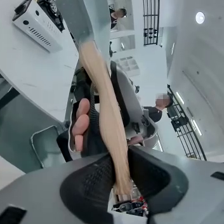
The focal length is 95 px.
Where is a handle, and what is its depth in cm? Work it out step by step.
Pixel: (105, 109)
Opposite edges: (99, 121), (121, 115)
Apparent size = √((121 − 99)² + (121 − 115)²) = 23 px
Real size ≈ 2.3 cm
Depth = focal length × real size / apparent size = 95 × 2.3 / 23 = 9.5 cm
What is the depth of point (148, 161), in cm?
7.0
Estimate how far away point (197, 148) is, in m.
3.521
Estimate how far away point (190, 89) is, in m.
5.408
